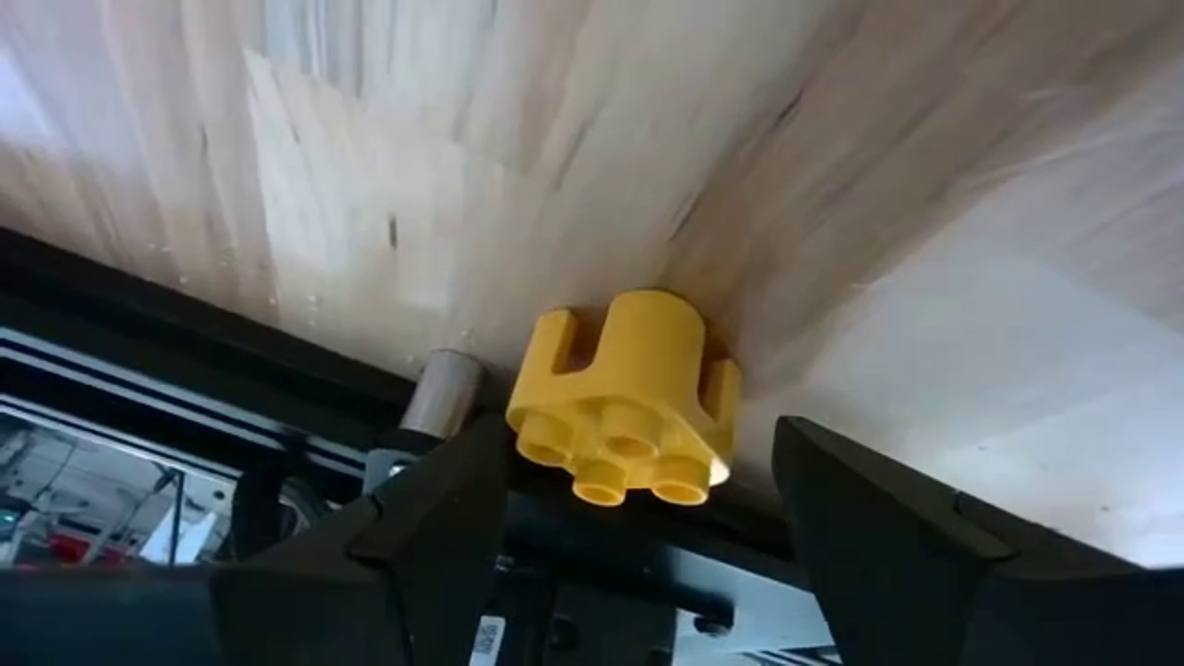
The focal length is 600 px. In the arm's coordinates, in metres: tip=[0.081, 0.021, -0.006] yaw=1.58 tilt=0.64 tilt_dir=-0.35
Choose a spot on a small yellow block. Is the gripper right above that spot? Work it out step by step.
Small yellow block: at (626, 419)
Spot straight below the gripper: (651, 443)
Gap right in the picture: about -0.004 m
Gap up in the picture: about 0.024 m
Picture right, in the arm's axes = (cos(yaw), sin(yaw)) = (cos(1.58), sin(1.58)) = (-0.009, 1.000)
Picture up, in the arm's axes = (-sin(yaw), cos(yaw)) = (-1.000, -0.009)
Move = gap right * picture right + gap up * picture up = -0.004 * (-0.009, 1.000) + 0.024 * (-1.000, -0.009) = (-0.024, -0.004) m
Goal = tip + move = (0.081, 0.021) + (-0.024, -0.004) = (0.057, 0.017) m
Length of the move = sqrt((-0.024)^2 + (-0.004)^2) = 0.024 m
Lined up (within 0.02 m)? 0.024 >= 0.02, so no
